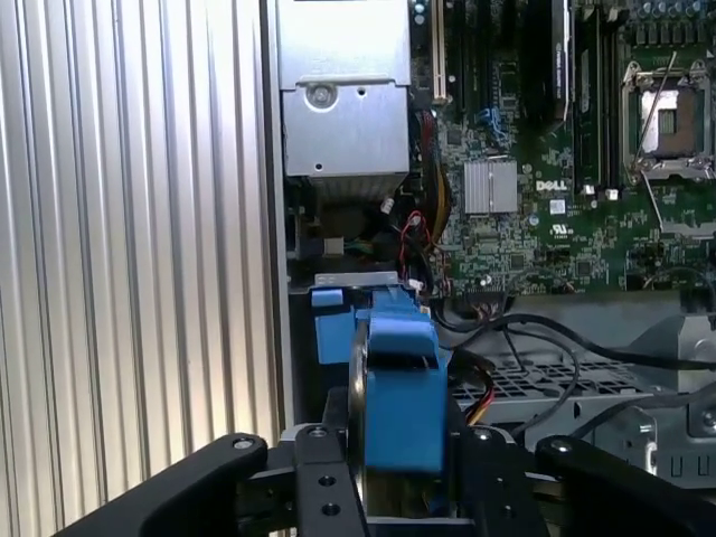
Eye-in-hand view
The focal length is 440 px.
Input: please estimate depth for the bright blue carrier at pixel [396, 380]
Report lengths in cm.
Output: 12.3 cm
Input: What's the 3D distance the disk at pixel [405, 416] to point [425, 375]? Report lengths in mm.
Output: 12 mm
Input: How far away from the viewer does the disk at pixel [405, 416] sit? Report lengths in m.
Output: 0.119 m
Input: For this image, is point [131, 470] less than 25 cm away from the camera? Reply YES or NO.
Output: NO
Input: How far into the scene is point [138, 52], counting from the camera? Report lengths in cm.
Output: 37.4 cm
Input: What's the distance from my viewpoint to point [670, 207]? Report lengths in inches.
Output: 14.8 in
